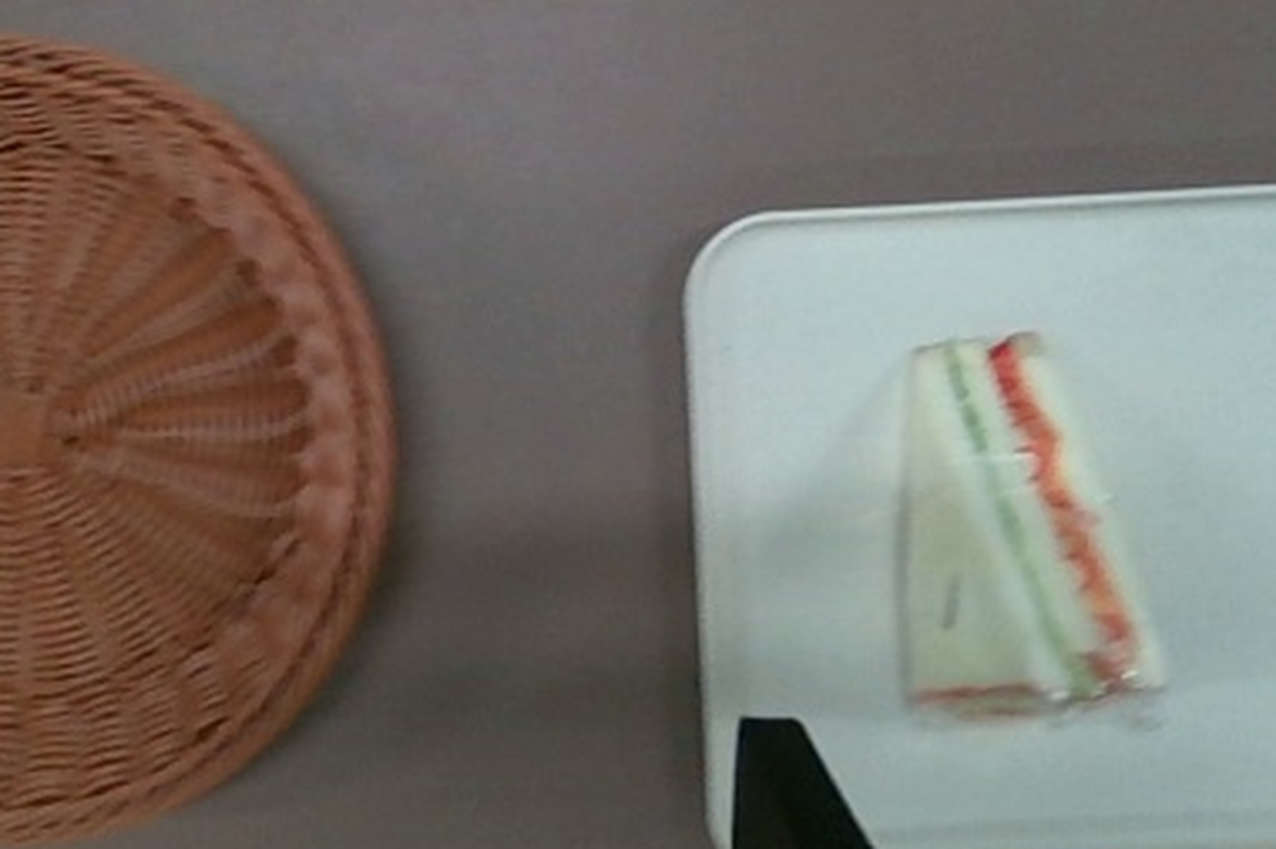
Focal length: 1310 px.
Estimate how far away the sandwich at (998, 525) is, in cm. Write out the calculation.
Actual size ≈ 8.2 cm
Edges: (898, 536), (1108, 515)
Size in pixels = √((1108 − 898)² + (536 − 515)²) = 211 px
Depth = focal length × actual size / size in pixels = 1310 × 8.2 / 211 = 50.9 cm
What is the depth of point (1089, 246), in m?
0.503
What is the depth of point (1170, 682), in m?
0.508
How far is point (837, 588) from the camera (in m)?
0.510
